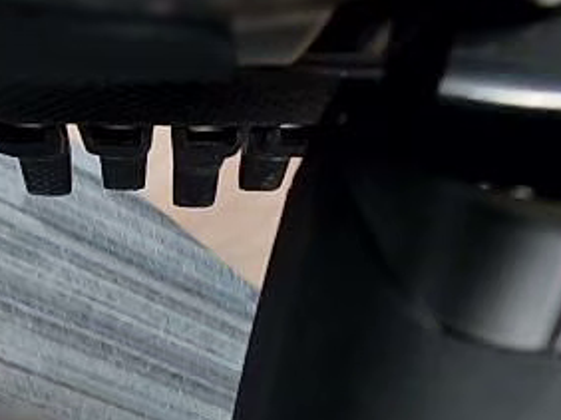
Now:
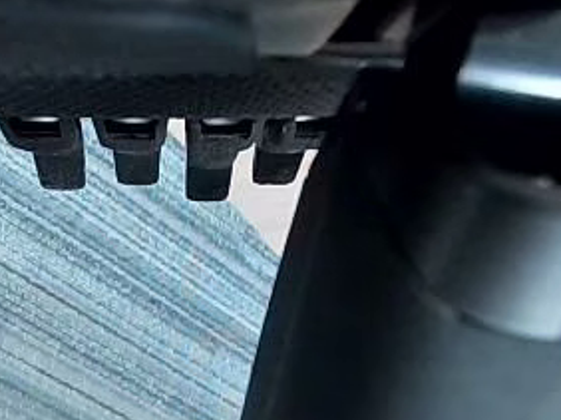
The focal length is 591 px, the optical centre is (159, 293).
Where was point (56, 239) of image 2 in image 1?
[71, 334]
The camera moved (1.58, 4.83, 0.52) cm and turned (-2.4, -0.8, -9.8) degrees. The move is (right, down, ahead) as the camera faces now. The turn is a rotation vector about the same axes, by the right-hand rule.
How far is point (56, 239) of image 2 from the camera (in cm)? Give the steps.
Same point in image 1: (71, 334)
Lens distortion: small
Without the rotation = (71, 334) rotated by (2.4, 0.8, 9.8) degrees = (76, 294)
Parallax in y = 294 − 239 = 55 px
Pixels from centre = 294 − 293 = 1 px
Depth = (focal length × move down − pixels from centre × move ahead) / parallax = (591 × 4.83 − 1 × 0.52) / 55 = (2854.53 − 0.52) / 55 = 2854.01 / 55 = 51.9 cm
